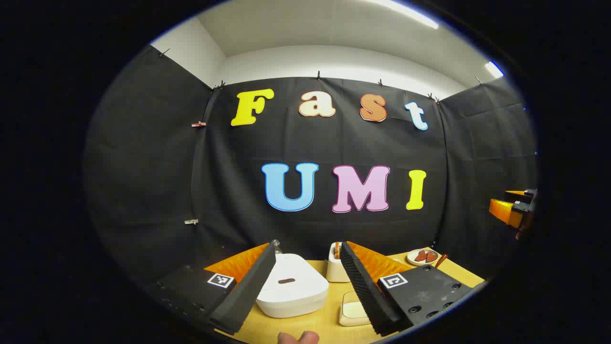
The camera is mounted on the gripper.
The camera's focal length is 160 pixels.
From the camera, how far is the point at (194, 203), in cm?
I'd estimate 80.8 cm.

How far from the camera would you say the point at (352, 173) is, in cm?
Estimated at 85.0 cm.

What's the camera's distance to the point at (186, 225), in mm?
Its depth is about 705 mm.

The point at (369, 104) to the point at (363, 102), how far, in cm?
Estimated: 4.7 cm.

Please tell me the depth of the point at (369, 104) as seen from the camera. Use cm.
Maybe 88.8 cm.

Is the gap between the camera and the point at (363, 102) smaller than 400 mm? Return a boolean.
false

